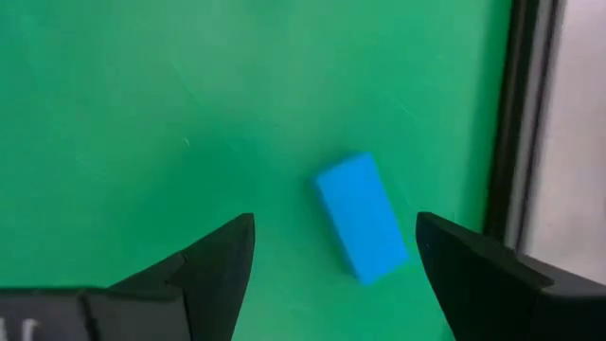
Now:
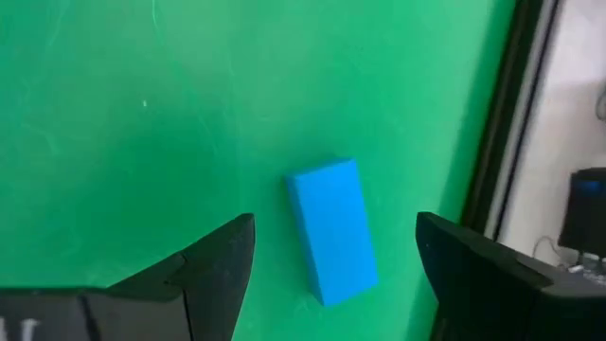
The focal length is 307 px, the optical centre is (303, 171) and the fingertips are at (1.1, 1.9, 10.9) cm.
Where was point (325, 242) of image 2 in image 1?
[351, 230]
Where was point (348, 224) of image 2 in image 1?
[371, 213]
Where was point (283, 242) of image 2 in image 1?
[315, 233]
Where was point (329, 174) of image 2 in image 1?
[349, 173]
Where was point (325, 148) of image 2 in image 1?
[345, 149]
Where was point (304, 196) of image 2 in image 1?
[327, 194]
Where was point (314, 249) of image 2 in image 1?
[343, 238]
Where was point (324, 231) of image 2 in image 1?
[349, 222]
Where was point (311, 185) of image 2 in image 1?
[334, 183]
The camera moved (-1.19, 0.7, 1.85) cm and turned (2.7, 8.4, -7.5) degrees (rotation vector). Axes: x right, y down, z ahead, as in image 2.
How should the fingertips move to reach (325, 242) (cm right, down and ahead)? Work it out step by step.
In image 1: (351, 230)
Lens distortion: small
Without the rotation = (351, 230) rotated by (-2.7, -8.4, 7.5) degrees = (297, 247)
Disparity in x = 297 - 325 = -28 px
Pixels from centre = 297 - 303 = -6 px
Depth = (focal length · move right - pixels from centre · move ahead) / disparity = (307 · (-1.19) - (-6) · 1.85) / (-28) = (-365.33 - (-11.1)) / (-28) = -354.23 / (-28) = 12.7 cm
Right of the camera = (x - centre x) · depth / focal length = (325 - 303) · 12.7 / 307 = 0.9 cm
Down from the camera = (y - centre y) · depth / focal length = (242 - 171) · 12.7 / 307 = 2.9 cm
Offset = (right, down, depth) - fingertips = (0.9, 2.9, 12.7) - (1.1, 1.9, 10.9) = (-0.2, 1.0, 1.8) cm
Between the fingers? maybe
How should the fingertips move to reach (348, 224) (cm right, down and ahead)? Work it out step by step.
In image 1: (371, 213)
Lens distortion: small
Without the rotation = (371, 213) rotated by (-2.7, -8.4, 7.5) degrees = (319, 232)
Disparity in x = 319 - 348 = -29 px
Pixels from centre = 319 - 303 = 16 px
Depth = (focal length · move right - pixels from centre · move ahead) / disparity = (307 · (-1.19) - 16 · 1.85) / (-29) = (-365.33 - 29.6) / (-29) = -394.93 / (-29) = 13.6 cm
Right of the camera = (x - centre x) · depth / focal length = (348 - 303) · 13.6 / 307 = 2.0 cm
Down from the camera = (y - centre y) · depth / focal length = (224 - 171) · 13.6 / 307 = 2.3 cm
Offset = (right, down, depth) - fingertips = (2.0, 2.3, 13.6) - (1.1, 1.9, 10.9) = (0.9, 0.4, 2.7) cm
Between the fingers? no
